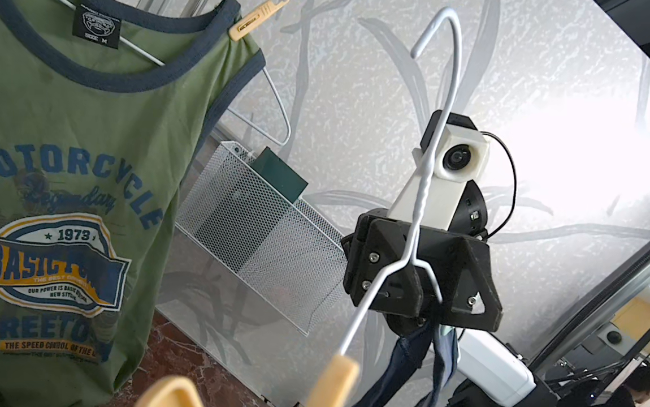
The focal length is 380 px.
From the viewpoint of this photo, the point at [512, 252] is 0.801 m away.
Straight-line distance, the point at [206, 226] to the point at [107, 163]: 0.313 m.
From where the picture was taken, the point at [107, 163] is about 0.409 m away.
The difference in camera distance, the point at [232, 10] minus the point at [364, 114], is -0.357 m.
